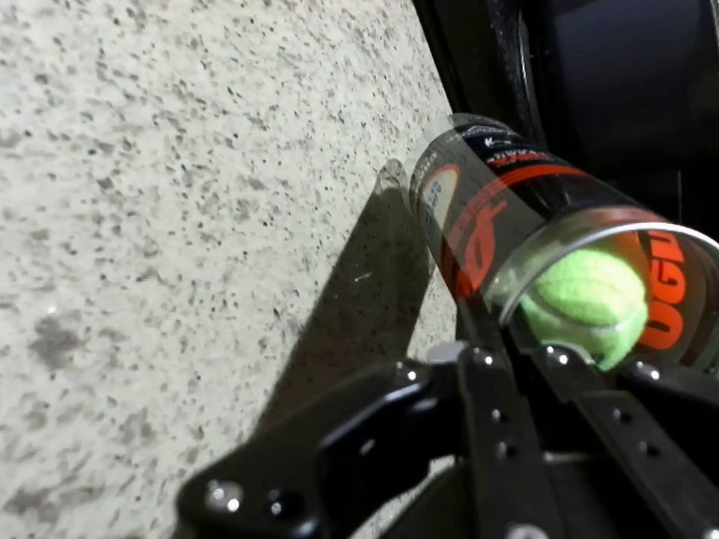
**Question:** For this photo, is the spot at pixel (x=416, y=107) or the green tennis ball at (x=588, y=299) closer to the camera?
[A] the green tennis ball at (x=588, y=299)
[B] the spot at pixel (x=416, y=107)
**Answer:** A

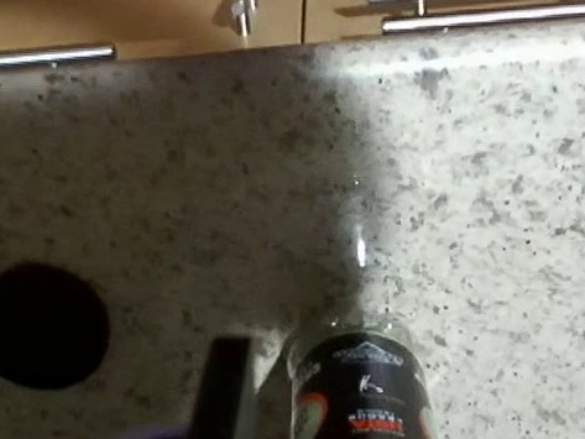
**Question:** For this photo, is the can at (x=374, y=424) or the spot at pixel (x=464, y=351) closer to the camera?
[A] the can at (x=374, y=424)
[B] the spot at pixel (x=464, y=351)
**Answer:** A

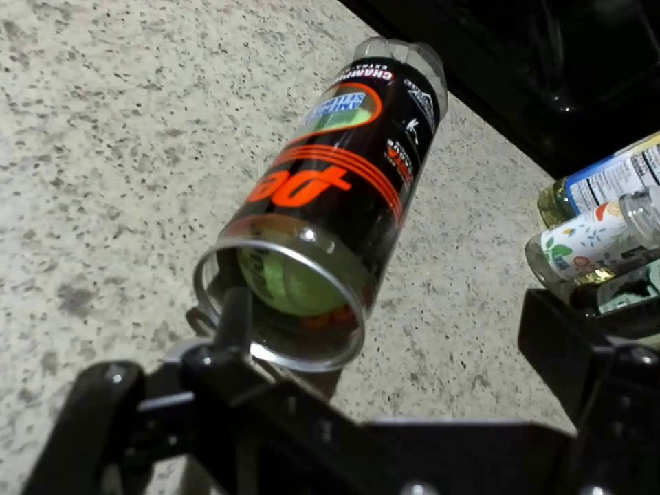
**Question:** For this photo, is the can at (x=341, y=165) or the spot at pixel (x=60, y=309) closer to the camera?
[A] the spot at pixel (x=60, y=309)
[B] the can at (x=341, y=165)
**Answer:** A

